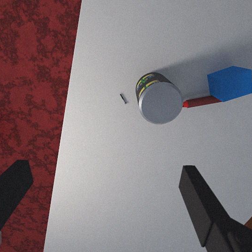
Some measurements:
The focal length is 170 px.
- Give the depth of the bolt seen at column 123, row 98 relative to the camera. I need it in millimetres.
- ~388 millimetres
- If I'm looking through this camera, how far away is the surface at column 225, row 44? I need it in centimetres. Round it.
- ~34 centimetres
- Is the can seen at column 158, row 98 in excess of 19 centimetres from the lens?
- Yes
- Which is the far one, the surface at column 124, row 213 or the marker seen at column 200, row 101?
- The surface at column 124, row 213
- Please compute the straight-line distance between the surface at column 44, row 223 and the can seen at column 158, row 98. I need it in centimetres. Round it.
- ~239 centimetres
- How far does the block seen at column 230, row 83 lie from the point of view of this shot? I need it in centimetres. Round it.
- ~32 centimetres
